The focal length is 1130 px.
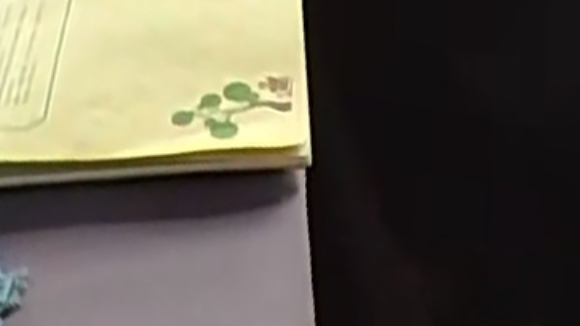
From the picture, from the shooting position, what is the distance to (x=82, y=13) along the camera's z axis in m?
0.52

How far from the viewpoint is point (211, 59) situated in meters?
0.49

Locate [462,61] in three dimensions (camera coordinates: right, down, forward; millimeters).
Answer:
(94, -55, 620)

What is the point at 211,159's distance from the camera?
45.3 centimetres

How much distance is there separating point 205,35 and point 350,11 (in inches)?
4.90

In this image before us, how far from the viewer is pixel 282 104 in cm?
47.0

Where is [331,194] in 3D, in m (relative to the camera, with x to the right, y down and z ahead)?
(0.028, 0.021, 0.758)

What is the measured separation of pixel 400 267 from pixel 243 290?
1.306 ft

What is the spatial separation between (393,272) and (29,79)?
0.39 metres

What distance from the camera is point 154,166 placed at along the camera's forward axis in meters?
0.45

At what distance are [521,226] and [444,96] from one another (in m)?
0.12

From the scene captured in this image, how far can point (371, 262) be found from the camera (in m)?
0.81

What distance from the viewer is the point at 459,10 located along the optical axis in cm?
59.3

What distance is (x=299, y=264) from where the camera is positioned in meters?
0.43

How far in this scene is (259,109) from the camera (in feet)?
1.53

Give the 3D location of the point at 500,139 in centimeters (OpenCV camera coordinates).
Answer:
(12.4, -1.4, 66.6)

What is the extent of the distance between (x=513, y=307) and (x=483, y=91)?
0.25 m

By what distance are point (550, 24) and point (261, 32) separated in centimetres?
18.0
